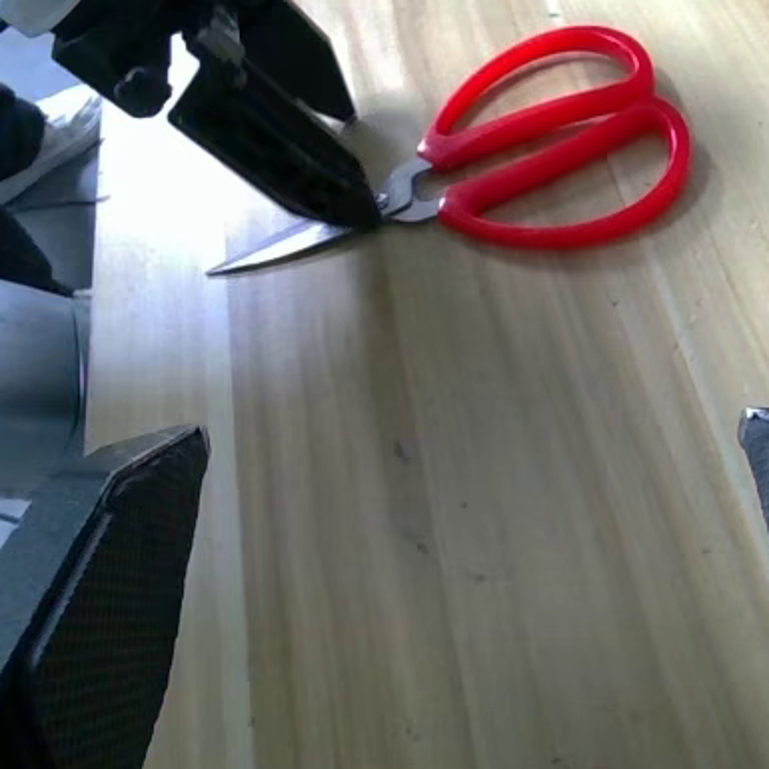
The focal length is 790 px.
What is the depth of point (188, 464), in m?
0.096
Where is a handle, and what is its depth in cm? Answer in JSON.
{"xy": [448, 148], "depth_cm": 26.6}
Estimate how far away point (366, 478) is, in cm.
22.4
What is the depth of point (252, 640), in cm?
21.1
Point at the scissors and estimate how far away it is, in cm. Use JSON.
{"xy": [630, 112], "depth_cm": 25.3}
